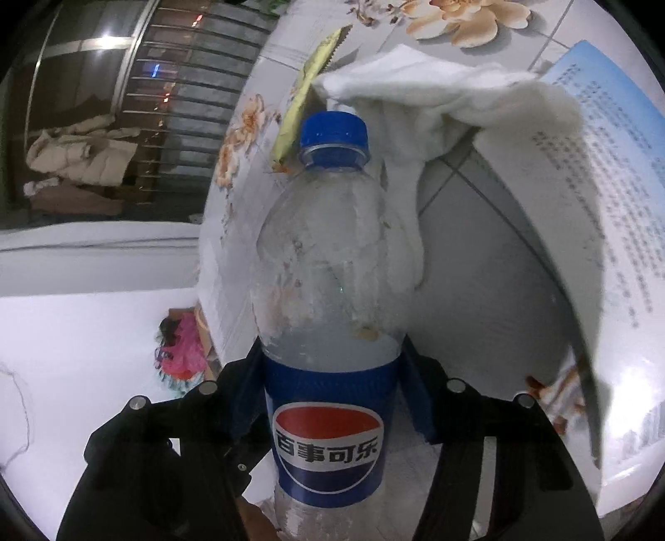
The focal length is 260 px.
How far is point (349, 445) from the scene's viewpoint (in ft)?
0.268

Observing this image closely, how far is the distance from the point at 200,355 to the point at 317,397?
1.265 m

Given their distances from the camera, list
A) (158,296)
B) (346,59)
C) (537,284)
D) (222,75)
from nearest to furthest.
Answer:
1. (537,284)
2. (346,59)
3. (158,296)
4. (222,75)

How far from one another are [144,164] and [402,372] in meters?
2.491

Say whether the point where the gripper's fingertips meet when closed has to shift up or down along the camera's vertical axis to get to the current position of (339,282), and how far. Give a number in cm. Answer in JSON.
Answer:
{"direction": "up", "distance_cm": 3.4}

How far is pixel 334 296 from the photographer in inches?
3.38

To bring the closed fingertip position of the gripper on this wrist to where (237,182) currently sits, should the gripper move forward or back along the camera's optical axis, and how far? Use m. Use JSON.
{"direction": "forward", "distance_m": 0.145}

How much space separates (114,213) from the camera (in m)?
1.269

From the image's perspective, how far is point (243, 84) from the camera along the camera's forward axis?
163.5 centimetres

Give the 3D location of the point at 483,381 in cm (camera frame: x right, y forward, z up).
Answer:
(6.3, 8.5, -4.4)

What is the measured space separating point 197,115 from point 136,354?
6.234 feet

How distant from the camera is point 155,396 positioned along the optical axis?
3.742ft

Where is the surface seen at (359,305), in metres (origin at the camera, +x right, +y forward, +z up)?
(0.010, 0.087, -0.011)

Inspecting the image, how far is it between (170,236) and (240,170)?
1.162 meters

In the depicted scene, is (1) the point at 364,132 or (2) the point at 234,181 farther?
(2) the point at 234,181

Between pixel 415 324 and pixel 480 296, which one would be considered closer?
pixel 480 296

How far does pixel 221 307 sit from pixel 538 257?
360 millimetres

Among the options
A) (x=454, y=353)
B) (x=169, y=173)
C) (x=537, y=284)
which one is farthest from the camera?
(x=169, y=173)

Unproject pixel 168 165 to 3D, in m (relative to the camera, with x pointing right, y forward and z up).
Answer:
(-1.461, 1.846, 0.989)

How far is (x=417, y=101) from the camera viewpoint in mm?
74

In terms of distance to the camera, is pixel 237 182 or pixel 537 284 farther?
pixel 237 182

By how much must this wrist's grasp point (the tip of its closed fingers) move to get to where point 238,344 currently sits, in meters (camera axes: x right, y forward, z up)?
(-0.114, 0.168, -0.050)

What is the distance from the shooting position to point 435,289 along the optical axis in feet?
0.339

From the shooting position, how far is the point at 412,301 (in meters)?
0.112

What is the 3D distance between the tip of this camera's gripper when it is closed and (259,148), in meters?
0.204

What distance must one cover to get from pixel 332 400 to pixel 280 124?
21.6 cm

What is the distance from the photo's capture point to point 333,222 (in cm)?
8.6
